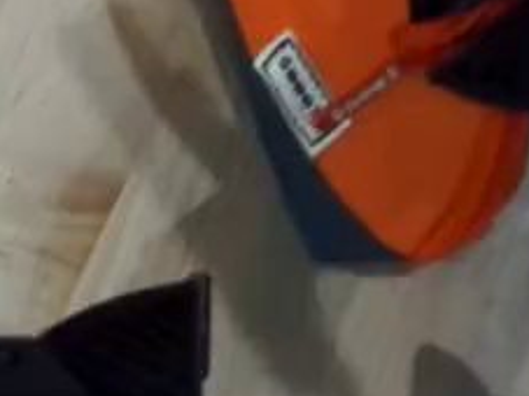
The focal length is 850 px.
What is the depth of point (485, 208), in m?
0.259
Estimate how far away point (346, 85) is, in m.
0.263
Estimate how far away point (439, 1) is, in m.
0.215
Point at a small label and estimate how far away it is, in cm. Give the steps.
Location: (283, 66)
Edge pixels: (270, 43), (329, 143)
Size in pixels = sqrt((329 - 270)**2 + (143 - 43)**2) = 116 px
True size ~ 3.9 cm
Depth = focal length * true size / size in pixels = 850 * 3.9 / 116 = 28.6 cm
